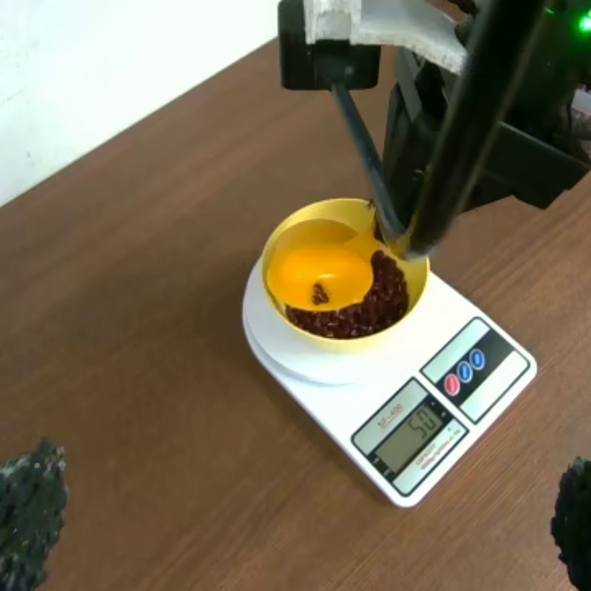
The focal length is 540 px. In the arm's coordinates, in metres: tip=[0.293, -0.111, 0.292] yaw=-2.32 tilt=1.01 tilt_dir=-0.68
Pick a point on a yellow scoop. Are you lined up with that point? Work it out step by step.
Yellow scoop: at (339, 270)
Where the gripper would land if lowered straight down: (363, 584)
Offset right in the picture ≈ -0.007 m
Offset up in the picture ≈ 0.171 m
Picture right, in the arm's axes = (cos(yaw), sin(yaw)) = (cos(-2.32), sin(-2.32)) = (-0.681, -0.732)
Picture up, in the arm's axes = (-sin(yaw), cos(yaw)) = (0.732, -0.681)
Move = offset right · picture right + offset up · picture up = -0.007 · (-0.681, -0.732) + 0.171 · (0.732, -0.681) = (0.130, -0.111) m
Target = tip + move = (0.293, -0.111) + (0.130, -0.111) = (0.423, -0.222) m
Distance to move = √(0.130² + (-0.111)²) = 0.171 m
Lined up (within 0.02 m)? 0.171 ≥ 0.02, so no
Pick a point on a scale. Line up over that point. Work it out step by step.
Scale: at (404, 399)
Where the gripper would land if lowered straight down: (363, 584)
Offset right in the picture ≈ 0.035 m
Offset up in the picture ≈ 0.120 m
Picture right, in the arm's axes = (cos(yaw), sin(yaw)) = (cos(-2.32), sin(-2.32)) = (-0.681, -0.732)
Picture up, in the arm's axes = (-sin(yaw), cos(yaw)) = (0.732, -0.681)
Move = offset right · picture right + offset up · picture up = 0.035 · (-0.681, -0.732) + 0.120 · (0.732, -0.681) = (0.064, -0.107) m
Target = tip + move = (0.293, -0.111) + (0.064, -0.107) = (0.357, -0.218) m
Distance to move = √(0.064² + (-0.107)²) = 0.125 m
Lined up to begin with (within 0.02 m)? 0.125 ≥ 0.02, so no
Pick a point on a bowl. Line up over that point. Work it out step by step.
Bowl: at (345, 210)
Where the gripper would land if lowered straight down: (363, 584)
Offset right in the picture ≈ -0.003 m
Offset up in the picture ≈ 0.248 m
Picture right, in the arm's axes = (cos(yaw), sin(yaw)) = (cos(-2.32), sin(-2.32)) = (-0.681, -0.732)
Picture up, in the arm's axes = (-sin(yaw), cos(yaw)) = (0.732, -0.681)
Move = offset right · picture right + offset up · picture up = -0.003 · (-0.681, -0.732) + 0.248 · (0.732, -0.681) = (0.184, -0.167) m
Target = tip + move = (0.293, -0.111) + (0.184, -0.167) = (0.477, -0.278) m
Distance to move = √(0.184² + (-0.167)²) = 0.248 m
Lined up to begin with (within 0.02 m)? 0.248 ≥ 0.02, so no
